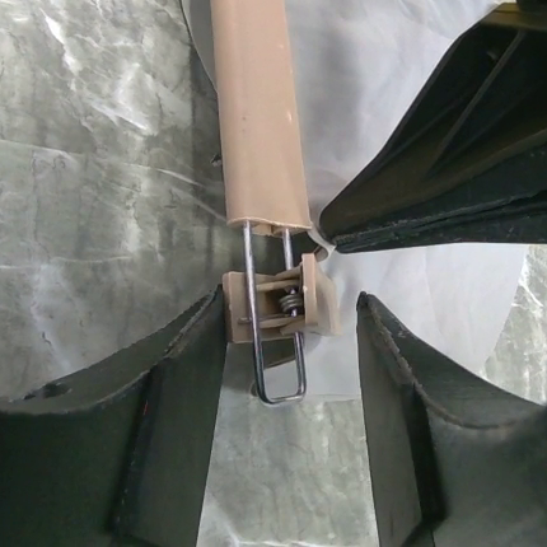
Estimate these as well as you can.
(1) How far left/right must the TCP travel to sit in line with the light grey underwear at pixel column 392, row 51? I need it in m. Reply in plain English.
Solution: The left/right gap between the gripper fingers and the light grey underwear at pixel column 392, row 51 measures 0.044 metres to the right.
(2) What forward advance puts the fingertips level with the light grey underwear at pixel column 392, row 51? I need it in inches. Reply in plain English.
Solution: Counting only the direction the gripper points, the light grey underwear at pixel column 392, row 51 is ahead of the jaw tips by 6.2 inches.
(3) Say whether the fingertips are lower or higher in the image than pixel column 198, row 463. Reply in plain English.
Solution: In the image, the fingertips appear higher than pixel column 198, row 463.
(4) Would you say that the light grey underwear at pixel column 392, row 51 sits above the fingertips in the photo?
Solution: Yes.
